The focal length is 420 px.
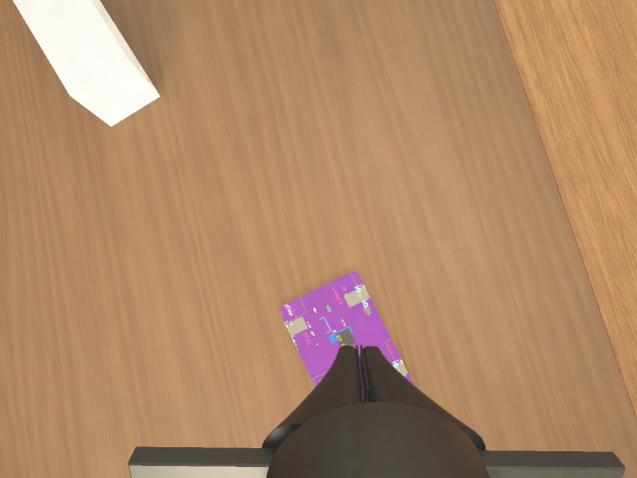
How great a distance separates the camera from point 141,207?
269 millimetres

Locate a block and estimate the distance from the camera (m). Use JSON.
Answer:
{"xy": [90, 56], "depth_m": 0.235}

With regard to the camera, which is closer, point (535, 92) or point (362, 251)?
point (362, 251)

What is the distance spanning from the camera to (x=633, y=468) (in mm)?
242

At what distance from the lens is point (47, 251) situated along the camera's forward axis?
267 mm

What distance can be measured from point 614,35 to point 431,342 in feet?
3.771

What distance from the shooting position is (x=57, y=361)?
25.8 centimetres

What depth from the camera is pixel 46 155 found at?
27.5 centimetres

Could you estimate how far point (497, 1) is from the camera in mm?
1037

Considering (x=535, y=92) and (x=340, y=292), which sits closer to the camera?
(x=340, y=292)

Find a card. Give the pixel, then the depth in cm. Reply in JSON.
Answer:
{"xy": [336, 325], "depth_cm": 25.6}

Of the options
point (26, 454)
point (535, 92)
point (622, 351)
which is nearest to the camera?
point (26, 454)

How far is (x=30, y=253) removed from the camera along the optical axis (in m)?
0.267

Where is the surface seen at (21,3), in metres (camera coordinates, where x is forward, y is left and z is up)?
(0.240, 0.171, 0.135)

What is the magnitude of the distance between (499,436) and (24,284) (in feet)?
1.004

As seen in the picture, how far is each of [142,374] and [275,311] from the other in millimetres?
90

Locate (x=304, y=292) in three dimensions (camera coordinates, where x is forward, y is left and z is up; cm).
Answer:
(26.0, 0.9, -3.3)

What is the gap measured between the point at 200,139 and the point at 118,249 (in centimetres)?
8.7

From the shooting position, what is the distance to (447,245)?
0.261m
